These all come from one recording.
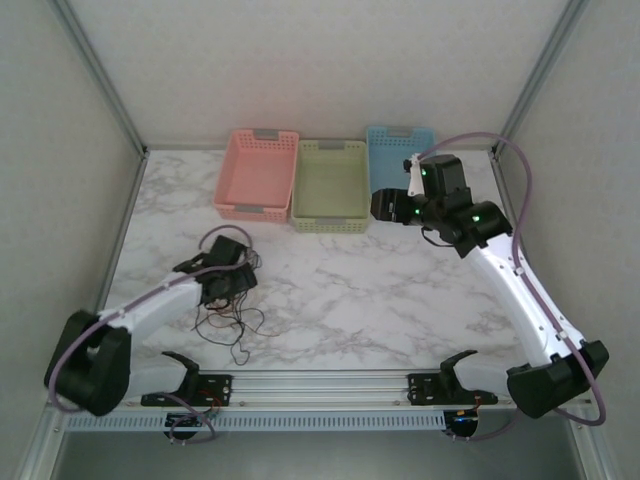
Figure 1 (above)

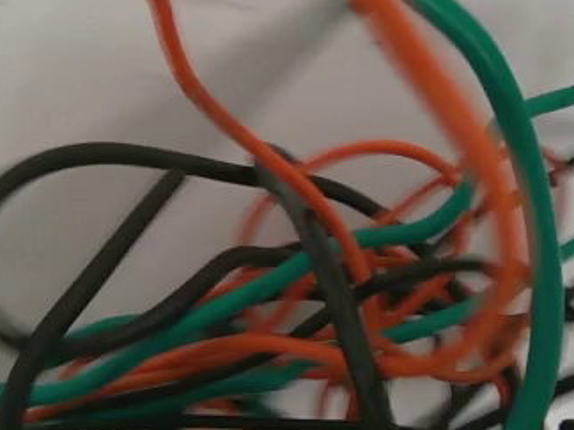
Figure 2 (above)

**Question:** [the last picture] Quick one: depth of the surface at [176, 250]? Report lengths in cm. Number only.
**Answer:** 11.7

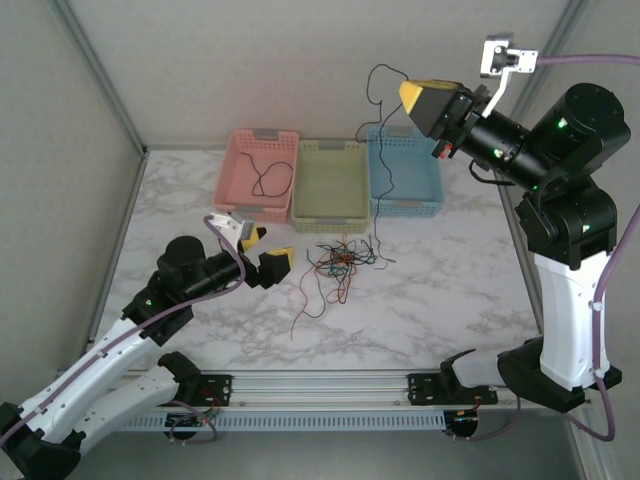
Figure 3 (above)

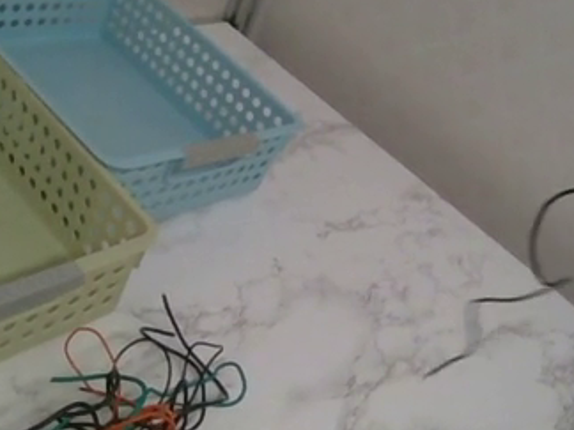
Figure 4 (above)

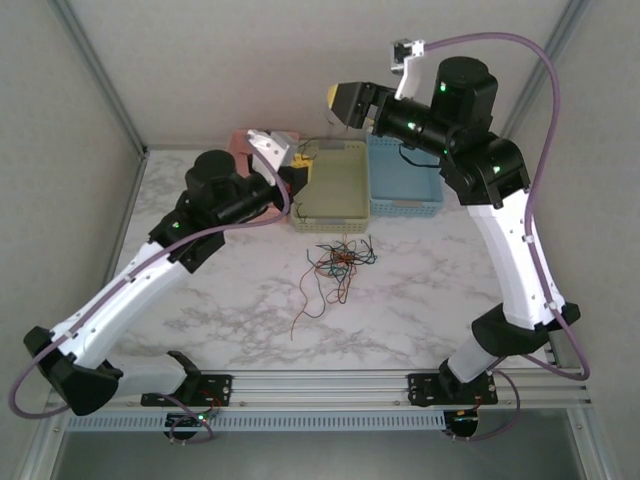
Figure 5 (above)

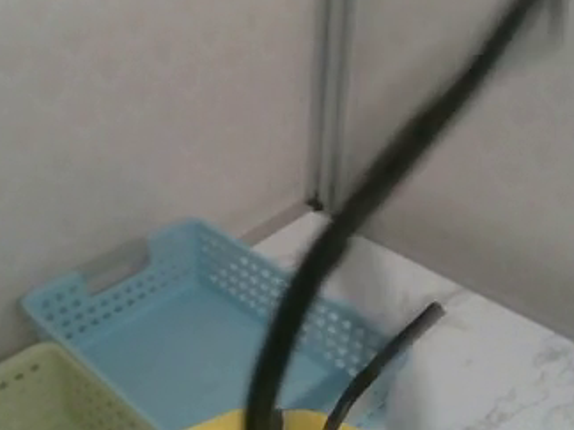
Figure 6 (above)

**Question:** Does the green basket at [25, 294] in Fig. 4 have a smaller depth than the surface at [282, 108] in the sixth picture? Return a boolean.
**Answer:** true

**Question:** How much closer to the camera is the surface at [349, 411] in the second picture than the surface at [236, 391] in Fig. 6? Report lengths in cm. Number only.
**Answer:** 52.0

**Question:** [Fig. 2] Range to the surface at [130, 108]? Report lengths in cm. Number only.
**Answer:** 11.3

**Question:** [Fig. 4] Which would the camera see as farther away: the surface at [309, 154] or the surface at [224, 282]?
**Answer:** surface at [309, 154]

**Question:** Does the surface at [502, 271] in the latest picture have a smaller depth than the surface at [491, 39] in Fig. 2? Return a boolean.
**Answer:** false

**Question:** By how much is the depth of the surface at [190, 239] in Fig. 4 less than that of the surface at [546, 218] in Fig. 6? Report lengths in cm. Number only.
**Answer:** 20.5

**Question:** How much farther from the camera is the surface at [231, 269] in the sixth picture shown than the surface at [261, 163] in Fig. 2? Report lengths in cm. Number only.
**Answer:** 61.3

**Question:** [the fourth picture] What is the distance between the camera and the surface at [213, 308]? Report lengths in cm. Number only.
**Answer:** 51.5

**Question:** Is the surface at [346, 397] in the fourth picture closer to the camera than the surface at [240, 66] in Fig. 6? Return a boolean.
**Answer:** true

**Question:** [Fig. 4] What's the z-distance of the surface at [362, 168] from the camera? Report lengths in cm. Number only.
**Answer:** 75.4

